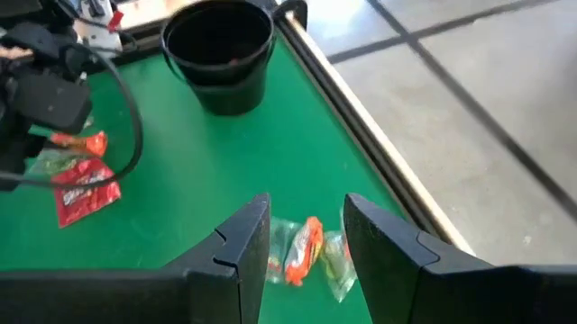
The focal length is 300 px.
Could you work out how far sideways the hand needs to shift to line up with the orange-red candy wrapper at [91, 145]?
Roughly 28.7 centimeters to the left for the orange-red candy wrapper at [91, 145].

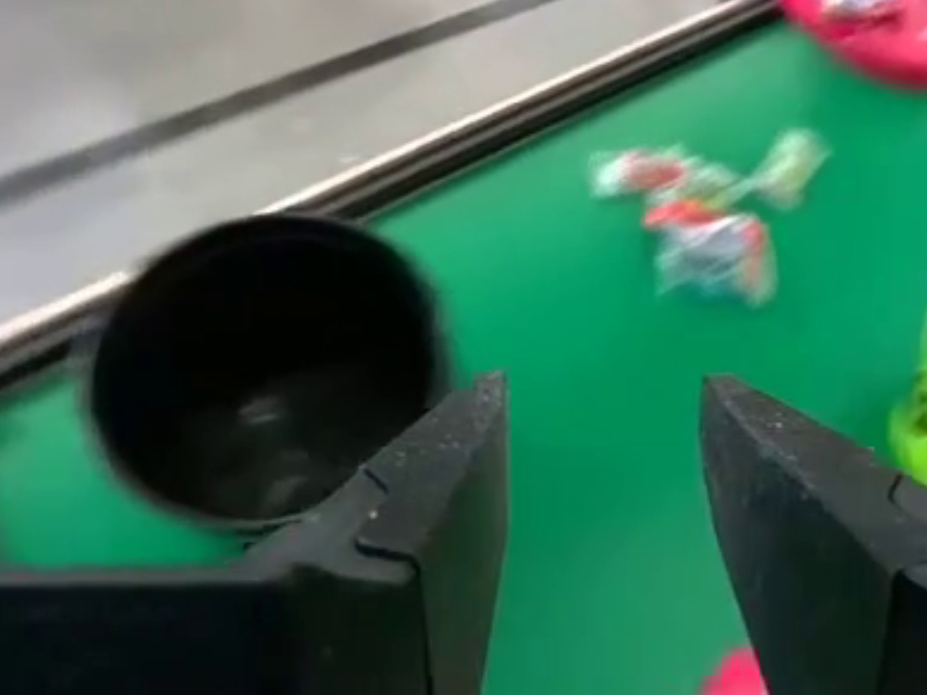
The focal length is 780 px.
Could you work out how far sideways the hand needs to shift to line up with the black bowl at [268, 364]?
Roughly 15.5 centimeters to the left for the black bowl at [268, 364].

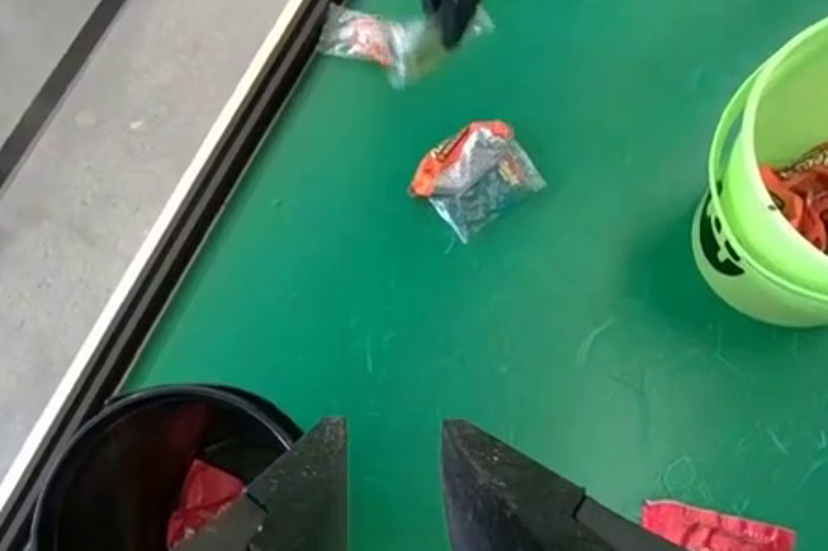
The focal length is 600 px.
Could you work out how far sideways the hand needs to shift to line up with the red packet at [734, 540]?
Roughly 21.0 centimeters to the right for the red packet at [734, 540].

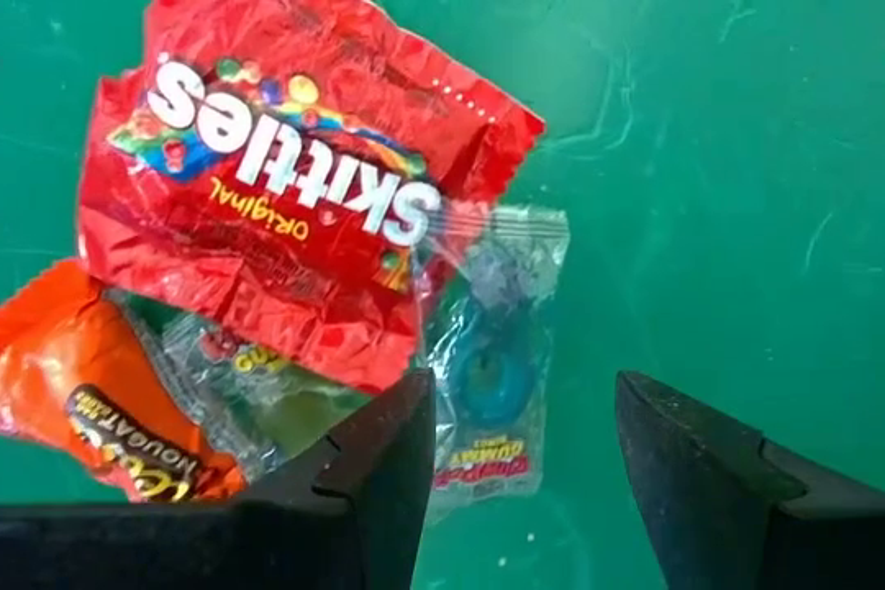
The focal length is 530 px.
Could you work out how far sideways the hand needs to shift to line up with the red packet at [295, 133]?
Roughly 4.6 centimeters to the left for the red packet at [295, 133].

